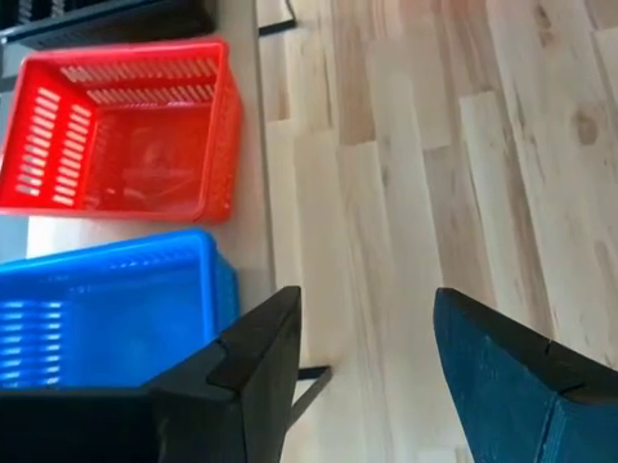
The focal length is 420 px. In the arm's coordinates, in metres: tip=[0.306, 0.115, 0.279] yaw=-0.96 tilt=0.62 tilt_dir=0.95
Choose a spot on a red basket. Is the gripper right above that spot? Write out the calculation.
Red basket: pixel (121, 147)
Spot straight below the gripper: (423, 326)
Gap right in the picture ≈ -0.214 m
Gap up in the picture ≈ 0.133 m
Picture right, in the arm's axes = (cos(yaw), sin(yaw)) = (cos(-0.96), sin(-0.96)) = (0.574, -0.819)
Picture up, in the arm's axes = (-sin(yaw), cos(yaw)) = (0.819, 0.574)
Move = gap right × picture right + gap up × picture up = -0.214 × (0.574, -0.819) + 0.133 × (0.819, 0.574) = (-0.014, 0.252) m
New position = tip + move = (0.306, 0.115) + (-0.014, 0.252) = (0.292, 0.367) m
Distance to move = √((-0.014)² + 0.252²) = 0.252 m
Lined up (within 0.02 m)? 0.252 ≥ 0.02, so no
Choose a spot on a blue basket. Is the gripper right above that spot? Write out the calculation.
Blue basket: pixel (90, 317)
Spot straight below the gripper: (423, 326)
Gap right in the picture ≈ -0.222 m
Gap up in the picture ≈ 0.005 m
Picture right, in the arm's axes = (cos(yaw), sin(yaw)) = (cos(-0.96), sin(-0.96)) = (0.574, -0.819)
Picture up, in the arm's axes = (-sin(yaw), cos(yaw)) = (0.819, 0.574)
Move = gap right × picture right + gap up × picture up = -0.222 × (0.574, -0.819) + 0.005 × (0.819, 0.574) = (-0.123, 0.185) m
New position = tip + move = (0.306, 0.115) + (-0.123, 0.185) = (0.183, 0.300) m
Distance to move = √((-0.123)² + 0.185²) = 0.222 m
Lined up (within 0.02 m)? 0.222 ≥ 0.02, so no
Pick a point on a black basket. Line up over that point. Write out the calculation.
Black basket: pixel (35, 23)
Spot straight below the gripper: (423, 326)
Gap right in the picture ≈ -0.243 m
Gap up in the picture ≈ 0.201 m
Picture right, in the arm's axes = (cos(yaw), sin(yaw)) = (cos(-0.96), sin(-0.96)) = (0.574, -0.819)
Picture up, in the arm's axes = (-sin(yaw), cos(yaw)) = (0.819, 0.574)
Move = gap right × picture right + gap up × picture up = -0.243 × (0.574, -0.819) + 0.201 × (0.819, 0.574) = (0.025, 0.314) m
New position = tip + move = (0.306, 0.115) + (0.025, 0.314) = (0.331, 0.429) m
Distance to move = √(0.025² + 0.314²) = 0.315 m
Already lined up (within 0.02 m)? 0.315 ≥ 0.02, so no
